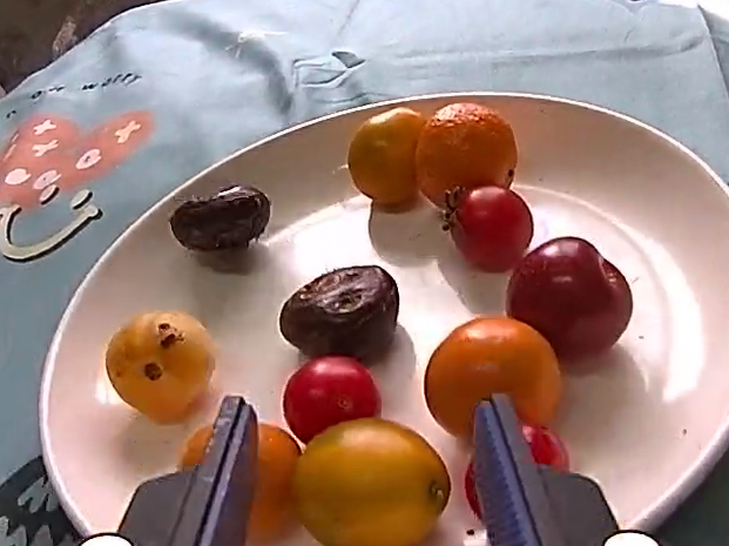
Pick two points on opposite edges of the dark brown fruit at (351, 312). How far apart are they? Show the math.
Physical size ≈ 4.2 cm
Endpoints: (281, 312), (398, 312)
Size in the image = 398 − 281 = 117 px
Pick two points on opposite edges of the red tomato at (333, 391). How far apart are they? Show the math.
Physical size ≈ 2.8 cm
Endpoints: (283, 410), (371, 377)
Size in the image = √((371 − 283)² + (410 − 377)²) = 94 px
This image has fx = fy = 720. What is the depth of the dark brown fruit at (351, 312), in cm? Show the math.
Depth = focal length × physical size / size in the image = 720 × 4.2 / 117 = 25.8 cm
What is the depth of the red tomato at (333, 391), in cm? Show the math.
Depth = focal length × physical size / size in the image = 720 × 2.8 / 94 = 21.4 cm
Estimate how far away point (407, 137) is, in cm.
30.8
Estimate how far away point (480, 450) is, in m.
0.111
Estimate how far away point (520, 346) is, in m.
0.195
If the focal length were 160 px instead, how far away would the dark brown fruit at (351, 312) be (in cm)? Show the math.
Depth = focal length × physical size / size in the image = 160 × 4.2 / 117 = 5.7 cm
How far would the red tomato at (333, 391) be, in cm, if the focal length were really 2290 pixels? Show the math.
Depth = focal length × physical size / size in the image = 2290 × 2.8 / 94 = 68.2 cm
